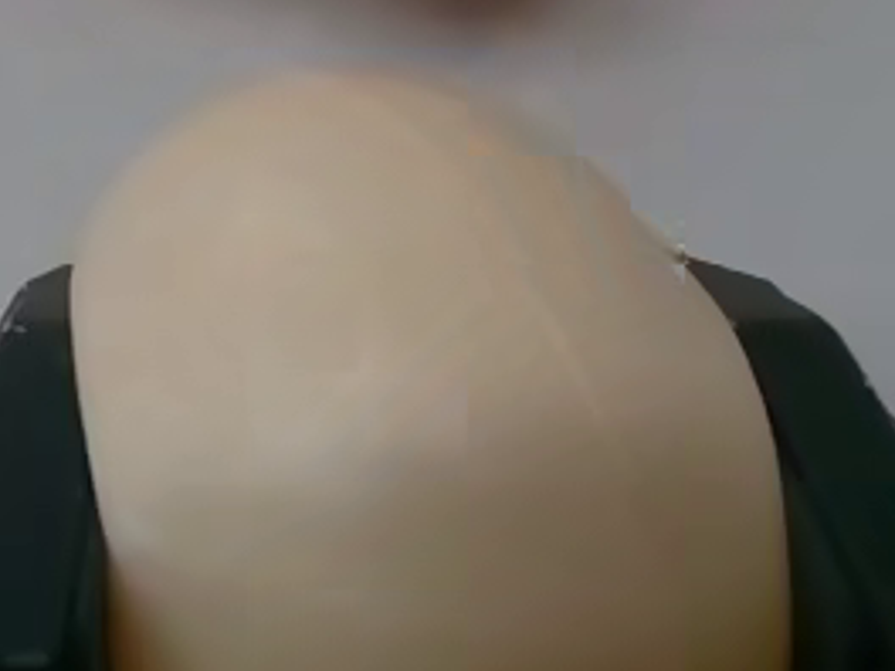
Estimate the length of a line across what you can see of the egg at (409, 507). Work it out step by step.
Actual size ~ 3.4 cm
Edge pixels: (109, 545), (775, 461)
Size in the image = sqrt((775 - 109)**2 + (545 - 461)**2) = 671 px
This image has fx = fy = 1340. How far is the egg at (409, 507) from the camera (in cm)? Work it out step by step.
Depth = focal length * actual size / size in the image = 1340 * 3.4 / 671 = 6.8 cm
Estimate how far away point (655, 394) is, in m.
0.067
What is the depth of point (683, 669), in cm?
6.3
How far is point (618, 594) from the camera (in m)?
0.063
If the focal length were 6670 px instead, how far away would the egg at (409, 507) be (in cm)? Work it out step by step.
Depth = focal length * actual size / size in the image = 6670 * 3.4 / 671 = 33.8 cm
